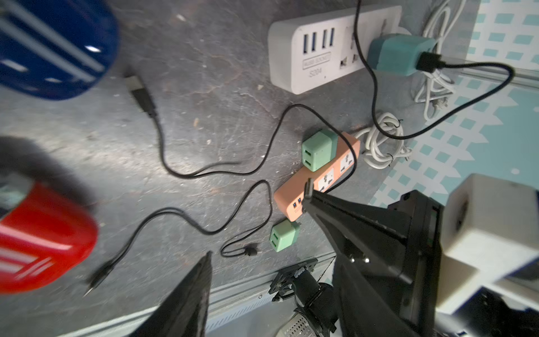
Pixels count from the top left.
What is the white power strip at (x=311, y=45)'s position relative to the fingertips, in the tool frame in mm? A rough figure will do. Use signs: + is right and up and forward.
[+32, +99, +114]
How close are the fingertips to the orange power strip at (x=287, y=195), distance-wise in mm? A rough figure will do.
173
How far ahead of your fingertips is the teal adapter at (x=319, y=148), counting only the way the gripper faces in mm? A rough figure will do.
168
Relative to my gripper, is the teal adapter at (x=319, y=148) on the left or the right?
right
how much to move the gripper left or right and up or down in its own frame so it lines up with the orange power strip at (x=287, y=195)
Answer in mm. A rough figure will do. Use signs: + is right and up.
[+22, -70]
